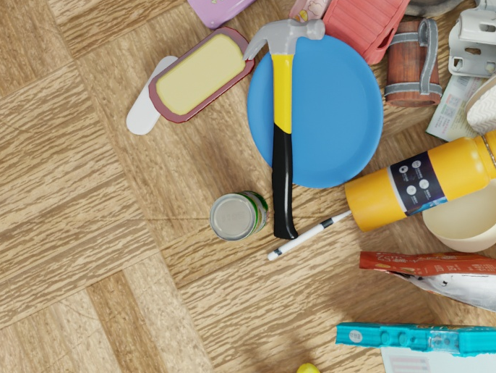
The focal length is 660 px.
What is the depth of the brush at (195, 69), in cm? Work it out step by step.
Edge pixels: (156, 109), (246, 39)
Real span across the view ≈ 17.3 cm
Span in the image = sqrt((246 - 156)^2 + (109 - 39)^2) = 114 px
Depth = focal length * real span / span in the image = 660 * 17.3 / 114 = 100.2 cm
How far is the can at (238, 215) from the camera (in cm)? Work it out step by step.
Edge pixels: (209, 215), (267, 215)
Real span across the view ≈ 8.4 cm
Span in the image = 267 - 209 = 58 px
Depth = focal length * real span / span in the image = 660 * 8.4 / 58 = 95.6 cm
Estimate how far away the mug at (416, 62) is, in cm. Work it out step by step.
Edge pixels: (407, 20), (414, 107)
Real span across the view ≈ 12.4 cm
Span in the image = sqrt((414 - 407)^2 + (107 - 20)^2) = 87 px
Depth = focal length * real span / span in the image = 660 * 12.4 / 87 = 94.1 cm
